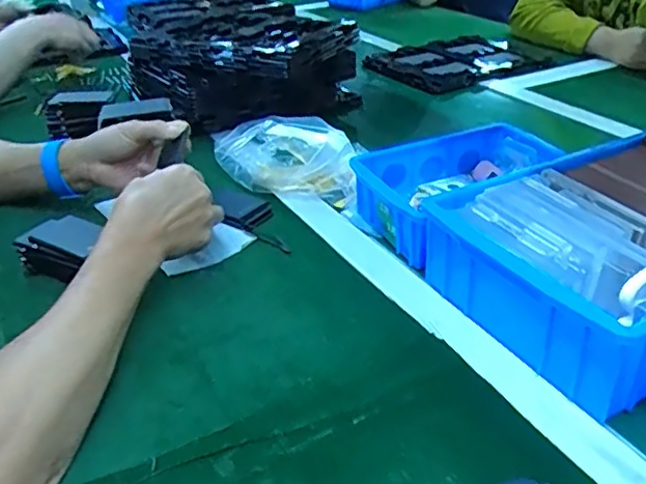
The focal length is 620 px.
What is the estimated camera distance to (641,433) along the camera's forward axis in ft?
1.35

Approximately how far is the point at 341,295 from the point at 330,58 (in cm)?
51.7

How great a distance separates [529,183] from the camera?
0.54 meters

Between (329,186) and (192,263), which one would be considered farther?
(329,186)

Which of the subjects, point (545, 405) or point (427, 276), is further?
point (427, 276)

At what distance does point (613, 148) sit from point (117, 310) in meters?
0.48

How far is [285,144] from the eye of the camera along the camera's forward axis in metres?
0.75

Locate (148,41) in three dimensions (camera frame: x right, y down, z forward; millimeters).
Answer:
(-256, -294, 912)

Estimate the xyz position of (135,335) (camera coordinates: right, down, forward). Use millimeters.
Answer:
(-142, 71, 474)

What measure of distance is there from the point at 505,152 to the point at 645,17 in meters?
0.55

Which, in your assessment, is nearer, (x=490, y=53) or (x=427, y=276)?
(x=427, y=276)

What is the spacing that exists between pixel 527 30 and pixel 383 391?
104.8 cm

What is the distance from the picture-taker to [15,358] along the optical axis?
37.7 centimetres

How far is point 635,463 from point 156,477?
29.3 centimetres

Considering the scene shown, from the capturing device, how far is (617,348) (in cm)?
37.5

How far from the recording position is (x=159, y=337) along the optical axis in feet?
1.59

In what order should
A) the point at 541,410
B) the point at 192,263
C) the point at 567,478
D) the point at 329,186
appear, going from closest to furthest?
1. the point at 567,478
2. the point at 541,410
3. the point at 192,263
4. the point at 329,186

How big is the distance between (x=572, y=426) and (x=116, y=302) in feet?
1.06

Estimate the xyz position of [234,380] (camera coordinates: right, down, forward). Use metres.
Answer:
(-0.064, 0.101, 0.456)

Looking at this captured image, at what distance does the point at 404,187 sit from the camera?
2.211ft

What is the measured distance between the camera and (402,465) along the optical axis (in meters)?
0.39

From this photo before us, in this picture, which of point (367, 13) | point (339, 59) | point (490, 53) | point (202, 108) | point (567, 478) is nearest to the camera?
point (567, 478)

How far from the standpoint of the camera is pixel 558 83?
1.05 m
